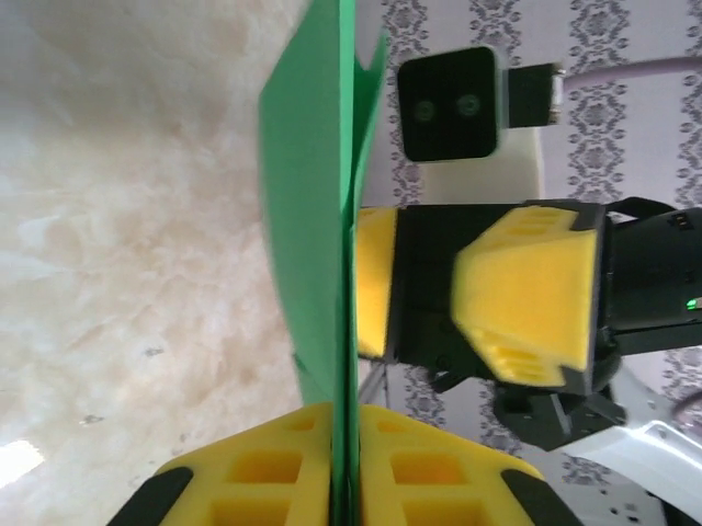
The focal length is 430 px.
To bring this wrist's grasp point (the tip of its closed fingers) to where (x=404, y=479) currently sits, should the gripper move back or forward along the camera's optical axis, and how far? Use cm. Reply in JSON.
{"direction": "back", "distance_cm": 2.1}

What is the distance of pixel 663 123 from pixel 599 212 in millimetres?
600

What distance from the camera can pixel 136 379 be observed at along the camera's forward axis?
0.871ft

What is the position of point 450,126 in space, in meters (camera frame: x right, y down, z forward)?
(0.043, -0.057, 0.174)

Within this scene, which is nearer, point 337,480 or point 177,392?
point 337,480

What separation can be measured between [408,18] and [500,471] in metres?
0.741

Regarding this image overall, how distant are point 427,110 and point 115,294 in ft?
0.660

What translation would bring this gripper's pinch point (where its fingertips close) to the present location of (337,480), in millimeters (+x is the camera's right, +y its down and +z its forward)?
(-2, -2, -29)

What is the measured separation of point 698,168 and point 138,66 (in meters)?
0.679

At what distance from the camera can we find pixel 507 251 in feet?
0.324

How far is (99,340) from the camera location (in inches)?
9.50

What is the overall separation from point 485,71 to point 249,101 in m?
0.273

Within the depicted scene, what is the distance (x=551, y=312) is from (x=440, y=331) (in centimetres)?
7.5

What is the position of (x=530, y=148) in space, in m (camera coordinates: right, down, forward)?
(0.075, -0.047, 0.172)

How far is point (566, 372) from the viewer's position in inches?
4.30

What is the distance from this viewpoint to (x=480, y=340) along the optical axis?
10.6 cm

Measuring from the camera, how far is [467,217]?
171mm

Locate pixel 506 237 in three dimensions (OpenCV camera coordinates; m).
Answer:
(0.042, -0.008, 0.111)

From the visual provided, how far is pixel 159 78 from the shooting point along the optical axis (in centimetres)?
28.6

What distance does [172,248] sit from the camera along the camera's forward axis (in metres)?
0.296

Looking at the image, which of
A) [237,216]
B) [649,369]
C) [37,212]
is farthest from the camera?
[649,369]

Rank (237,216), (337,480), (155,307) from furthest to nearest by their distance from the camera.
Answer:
(237,216) → (155,307) → (337,480)

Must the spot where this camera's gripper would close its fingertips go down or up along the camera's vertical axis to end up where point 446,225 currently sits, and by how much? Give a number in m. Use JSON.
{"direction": "up", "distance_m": 0.051}

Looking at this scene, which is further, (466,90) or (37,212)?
(37,212)

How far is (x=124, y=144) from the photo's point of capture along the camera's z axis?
0.259m

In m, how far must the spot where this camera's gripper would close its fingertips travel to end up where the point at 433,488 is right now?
0.036

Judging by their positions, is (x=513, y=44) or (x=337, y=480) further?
(x=513, y=44)
